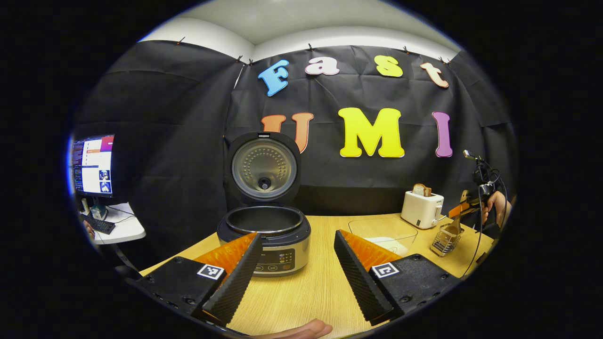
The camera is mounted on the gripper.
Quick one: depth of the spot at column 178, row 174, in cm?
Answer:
63.1
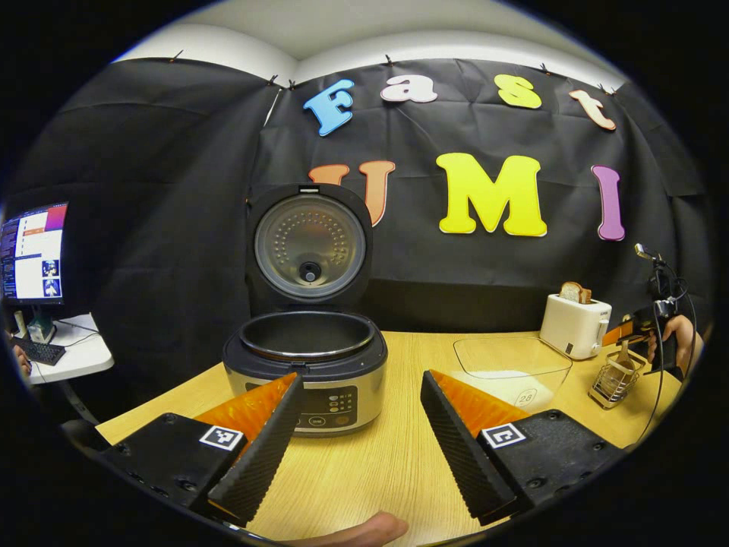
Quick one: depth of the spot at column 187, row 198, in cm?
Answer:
65.0
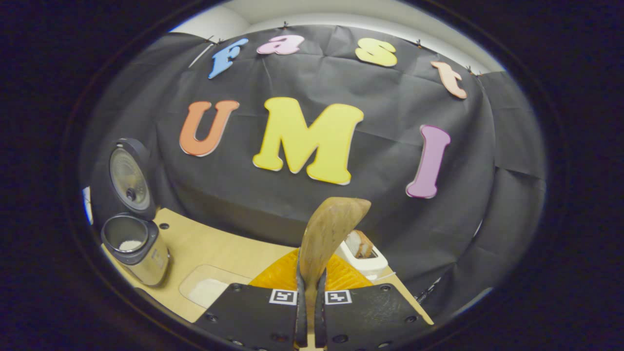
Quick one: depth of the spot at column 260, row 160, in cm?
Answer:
55.2
